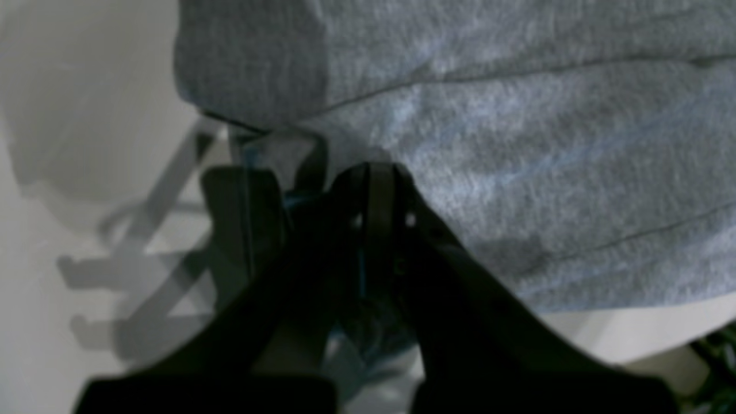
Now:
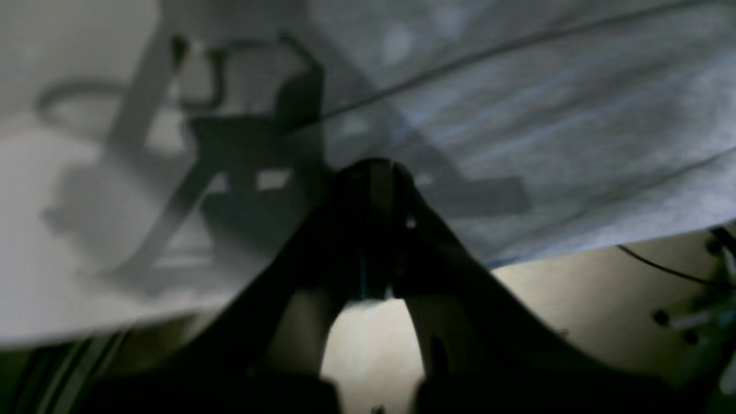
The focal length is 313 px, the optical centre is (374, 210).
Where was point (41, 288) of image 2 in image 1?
out of view
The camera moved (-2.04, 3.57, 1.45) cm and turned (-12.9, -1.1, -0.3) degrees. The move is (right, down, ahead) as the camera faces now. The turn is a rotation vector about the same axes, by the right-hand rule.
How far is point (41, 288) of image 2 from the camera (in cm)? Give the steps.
Match in image 1: out of view, so can't triangulate
Depth by eye ≈ 12.7 cm
